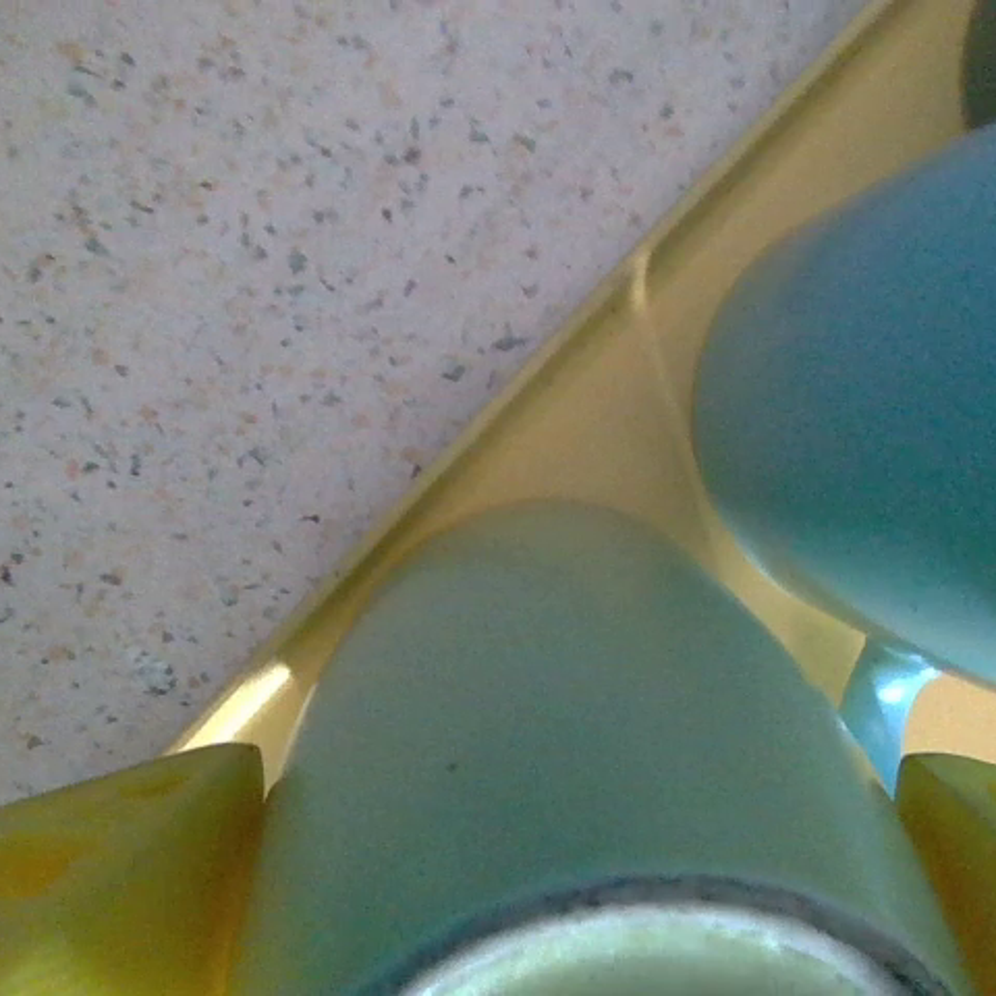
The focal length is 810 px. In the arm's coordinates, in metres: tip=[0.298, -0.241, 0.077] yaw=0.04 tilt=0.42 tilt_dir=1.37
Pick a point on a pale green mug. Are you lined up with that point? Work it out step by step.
Pale green mug: pixel (548, 623)
Where the gripper would land: (579, 793)
Offset right in the image ≈ -0.004 m
Offset up in the image ≈ 0.021 m
Image right, in the arm's axes = (cos(yaw), sin(yaw)) = (cos(0.04), sin(0.04)) = (0.999, 0.040)
Image up, in the arm's axes = (-sin(yaw), cos(yaw)) = (-0.040, 0.999)
Move = offset right × image right + offset up × image up = -0.004 × (0.999, 0.040) + 0.021 × (-0.040, 0.999) = (-0.005, 0.021) m
Goal = tip + move = (0.298, -0.241) + (-0.005, 0.021) = (0.293, -0.220) m
Distance to move = √((-0.005)² + 0.021²) = 0.022 m
Lined up (within 0.02 m)? 0.022 ≥ 0.02, so no
